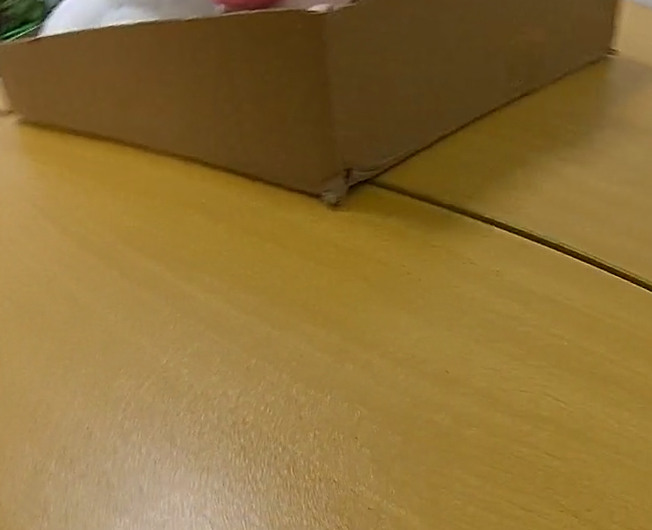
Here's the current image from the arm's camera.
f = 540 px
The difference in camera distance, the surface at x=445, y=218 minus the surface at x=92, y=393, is five centimetres.
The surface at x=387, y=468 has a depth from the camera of thirteen centimetres.
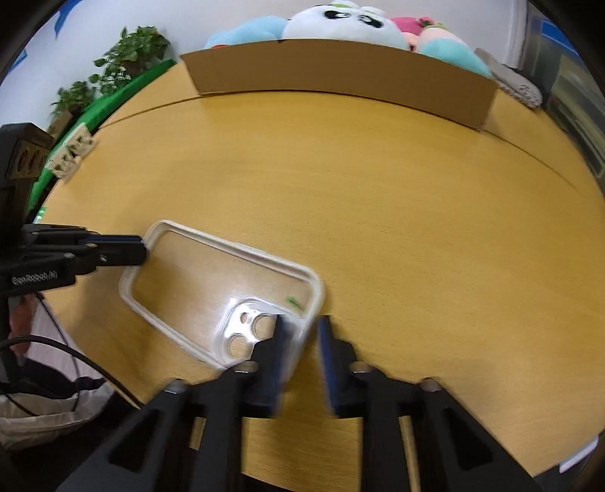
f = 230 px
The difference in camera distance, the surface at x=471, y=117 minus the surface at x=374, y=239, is four centimetres.
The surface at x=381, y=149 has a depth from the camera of eighteen centimetres.
